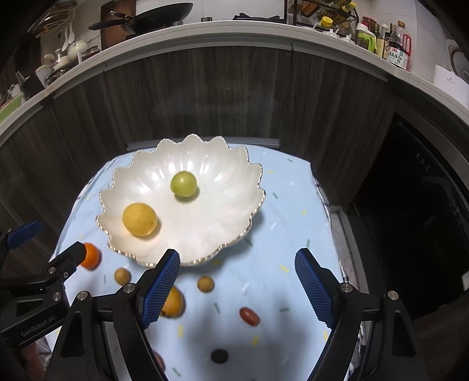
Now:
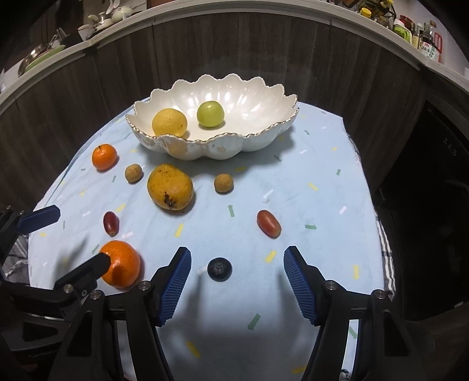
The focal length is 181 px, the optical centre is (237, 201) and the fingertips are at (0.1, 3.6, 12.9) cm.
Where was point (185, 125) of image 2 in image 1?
[155, 220]
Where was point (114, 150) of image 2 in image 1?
[96, 248]
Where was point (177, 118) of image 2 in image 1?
[146, 217]
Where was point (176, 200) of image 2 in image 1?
[172, 314]
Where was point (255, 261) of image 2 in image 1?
[244, 346]
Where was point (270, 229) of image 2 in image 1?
[251, 321]
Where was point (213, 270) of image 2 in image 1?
[215, 358]
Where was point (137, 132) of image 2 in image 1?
[110, 243]
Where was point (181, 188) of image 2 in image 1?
[173, 305]
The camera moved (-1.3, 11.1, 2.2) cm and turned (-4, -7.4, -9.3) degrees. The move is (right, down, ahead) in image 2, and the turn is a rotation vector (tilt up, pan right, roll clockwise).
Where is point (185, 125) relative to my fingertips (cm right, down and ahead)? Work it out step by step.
Match in image 1: (155, 220)
Lens distortion: too large to triangulate
Depth by eye ≈ 25.8 cm
Right of the camera ≈ -8.1 cm
Down from the camera ≈ -11.9 cm
From the fingertips = (right, down, depth) - fingertips = (-8.1, -11.9, 25.8) - (0.1, 3.6, 12.9) = (-8.2, -15.5, 12.9) cm
Between the fingers? no
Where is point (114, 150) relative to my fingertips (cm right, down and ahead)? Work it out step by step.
Match in image 1: (96, 248)
Lens distortion: too large to triangulate
Depth by eye ≈ 24.0 cm
Right of the camera ≈ -20.2 cm
Down from the camera ≈ -8.5 cm
From the fingertips = (right, down, depth) - fingertips = (-20.2, -8.5, 24.0) - (0.1, 3.6, 12.9) = (-20.3, -12.1, 11.1) cm
Between the fingers? no
